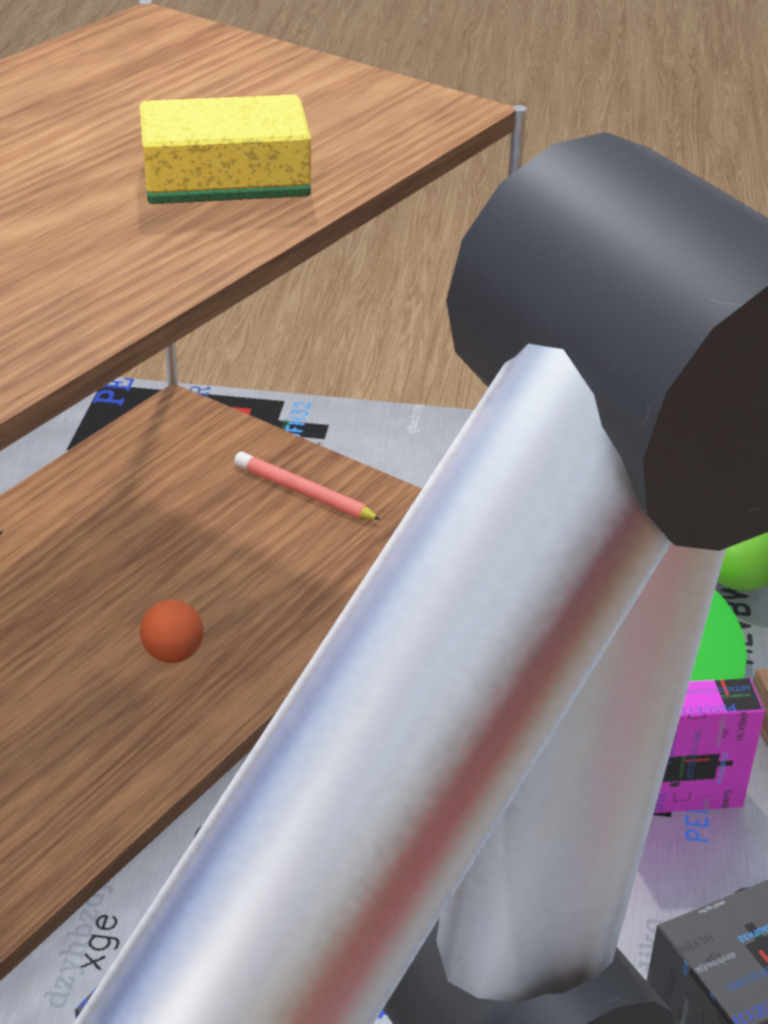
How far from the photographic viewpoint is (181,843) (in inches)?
35.80

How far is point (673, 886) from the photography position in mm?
891

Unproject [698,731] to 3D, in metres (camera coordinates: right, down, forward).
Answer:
(0.176, 0.123, 0.896)

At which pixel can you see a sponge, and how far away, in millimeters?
(225, 149), 831 millimeters

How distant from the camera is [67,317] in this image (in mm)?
748

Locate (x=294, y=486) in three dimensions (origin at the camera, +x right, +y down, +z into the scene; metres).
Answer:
(-0.065, -0.018, 1.153)

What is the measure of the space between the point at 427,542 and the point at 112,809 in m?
0.533

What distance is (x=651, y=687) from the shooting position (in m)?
0.503

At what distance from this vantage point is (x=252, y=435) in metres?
1.217

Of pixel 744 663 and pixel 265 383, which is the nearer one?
pixel 744 663

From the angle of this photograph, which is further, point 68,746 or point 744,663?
point 744,663

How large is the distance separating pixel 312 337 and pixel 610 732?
2069 mm

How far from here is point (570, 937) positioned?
0.564 m

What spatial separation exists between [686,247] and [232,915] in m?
0.211

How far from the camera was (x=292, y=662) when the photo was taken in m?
1.014

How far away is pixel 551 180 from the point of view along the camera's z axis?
1.510ft

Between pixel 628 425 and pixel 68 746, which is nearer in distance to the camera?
pixel 628 425

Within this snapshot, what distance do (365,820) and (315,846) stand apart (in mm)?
14
